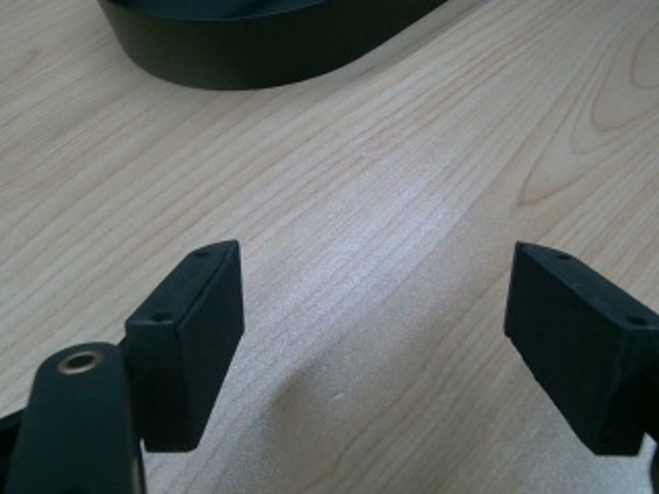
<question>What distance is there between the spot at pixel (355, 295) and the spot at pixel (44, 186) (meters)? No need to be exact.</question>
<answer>0.13 meters</answer>
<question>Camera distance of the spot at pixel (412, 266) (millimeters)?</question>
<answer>135 millimeters</answer>
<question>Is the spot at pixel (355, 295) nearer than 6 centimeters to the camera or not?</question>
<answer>No</answer>
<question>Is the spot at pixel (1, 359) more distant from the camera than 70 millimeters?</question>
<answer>Yes</answer>
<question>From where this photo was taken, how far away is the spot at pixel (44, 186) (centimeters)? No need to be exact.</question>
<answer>17 centimeters</answer>
